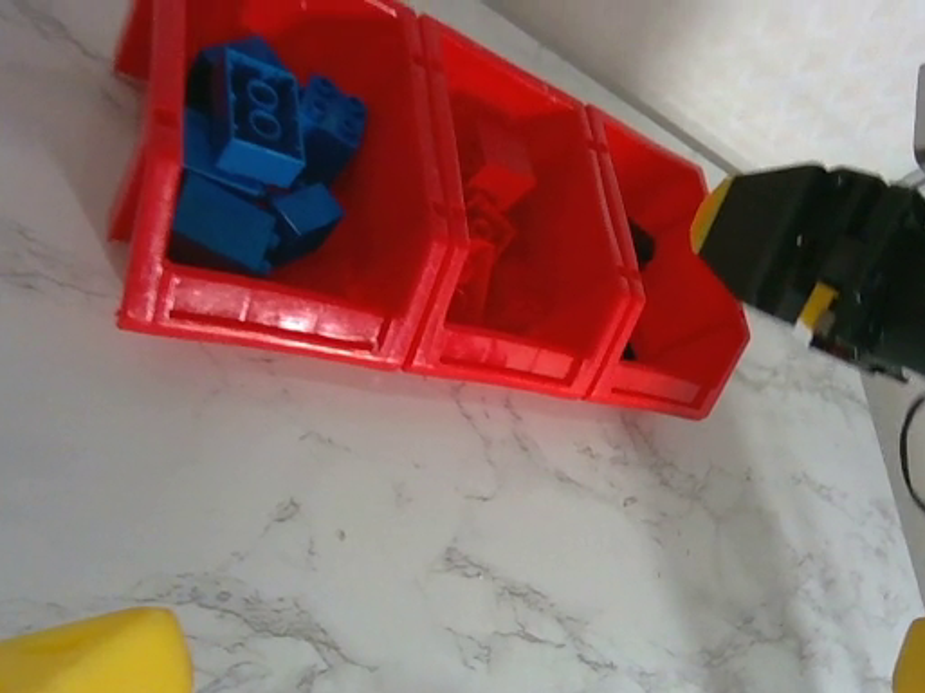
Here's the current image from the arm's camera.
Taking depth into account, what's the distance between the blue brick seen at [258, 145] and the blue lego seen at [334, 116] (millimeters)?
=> 62
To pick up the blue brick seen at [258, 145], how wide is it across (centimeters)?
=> 3.6
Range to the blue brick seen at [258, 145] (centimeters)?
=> 29.5
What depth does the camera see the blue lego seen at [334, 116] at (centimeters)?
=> 34.4
